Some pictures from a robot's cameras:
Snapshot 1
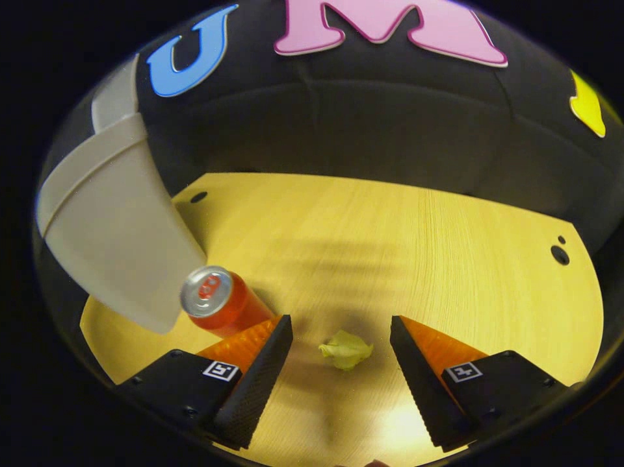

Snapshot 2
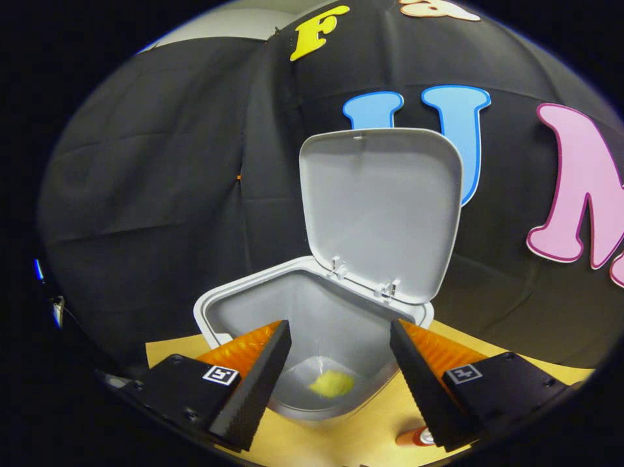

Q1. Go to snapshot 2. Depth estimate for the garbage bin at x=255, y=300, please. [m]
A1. Approx. 0.278m.

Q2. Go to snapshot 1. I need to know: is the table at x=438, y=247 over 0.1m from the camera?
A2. Yes.

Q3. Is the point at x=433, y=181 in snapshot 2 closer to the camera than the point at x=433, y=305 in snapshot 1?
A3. Yes.

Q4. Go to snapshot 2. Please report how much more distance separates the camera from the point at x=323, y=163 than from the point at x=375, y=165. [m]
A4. Approx. 0.052m.

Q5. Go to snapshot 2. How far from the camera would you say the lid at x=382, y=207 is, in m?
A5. Approx. 0.204m.

